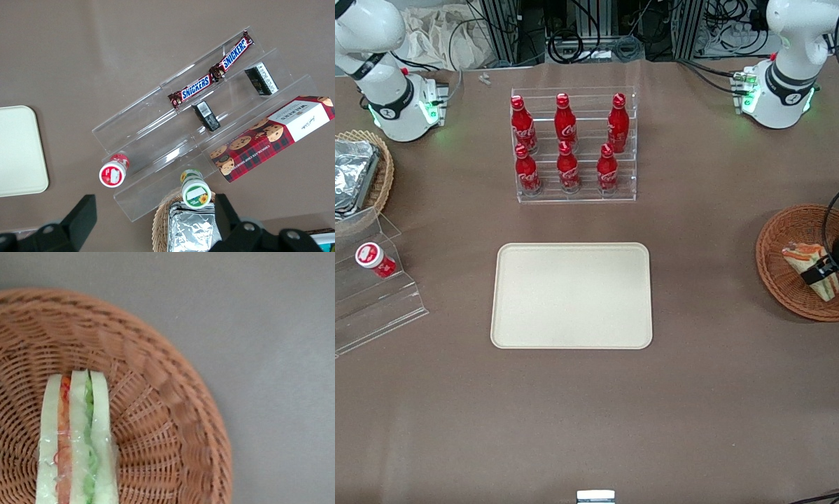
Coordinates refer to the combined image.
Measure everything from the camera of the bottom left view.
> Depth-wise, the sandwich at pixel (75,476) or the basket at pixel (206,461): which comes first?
Going with the sandwich.
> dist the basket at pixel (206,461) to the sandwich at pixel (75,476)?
It's about 10.1 centimetres.
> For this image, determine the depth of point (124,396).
Close to 28.7 centimetres.
